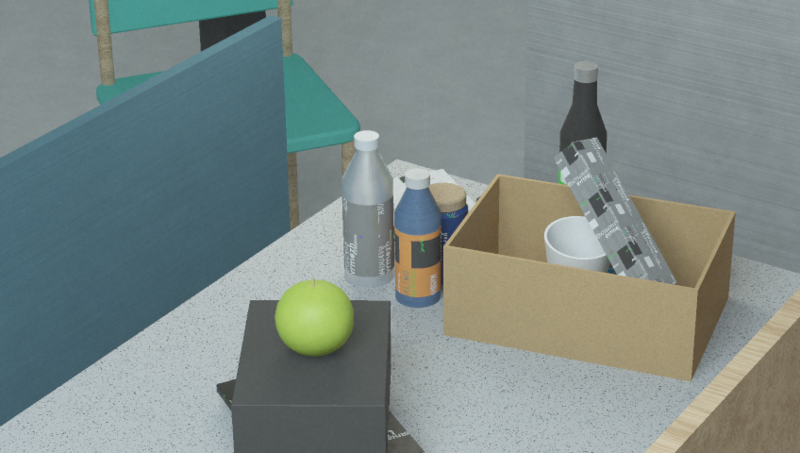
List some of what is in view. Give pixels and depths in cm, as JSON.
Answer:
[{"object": "box", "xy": [313, 388], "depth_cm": 196.5}]

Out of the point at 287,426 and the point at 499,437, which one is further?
the point at 499,437

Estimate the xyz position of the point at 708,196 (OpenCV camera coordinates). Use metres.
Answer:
(0.584, -0.056, 3.601)

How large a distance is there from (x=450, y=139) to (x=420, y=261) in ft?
7.885

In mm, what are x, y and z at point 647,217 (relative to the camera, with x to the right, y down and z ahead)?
(302, -11, 2324)

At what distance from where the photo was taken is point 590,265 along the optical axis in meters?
2.221

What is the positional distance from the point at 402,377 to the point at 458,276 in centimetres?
13.6

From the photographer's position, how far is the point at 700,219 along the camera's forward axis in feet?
7.542

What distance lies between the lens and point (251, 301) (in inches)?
83.56

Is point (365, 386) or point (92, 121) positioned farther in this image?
point (92, 121)

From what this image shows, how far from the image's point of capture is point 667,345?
7.101 ft

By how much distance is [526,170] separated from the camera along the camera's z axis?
12.531ft

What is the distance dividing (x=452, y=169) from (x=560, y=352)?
2334 mm

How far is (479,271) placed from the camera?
2.210 m

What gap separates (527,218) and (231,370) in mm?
435

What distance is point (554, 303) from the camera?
219.3 centimetres

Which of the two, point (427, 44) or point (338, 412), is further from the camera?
point (427, 44)

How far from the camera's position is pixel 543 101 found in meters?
3.727
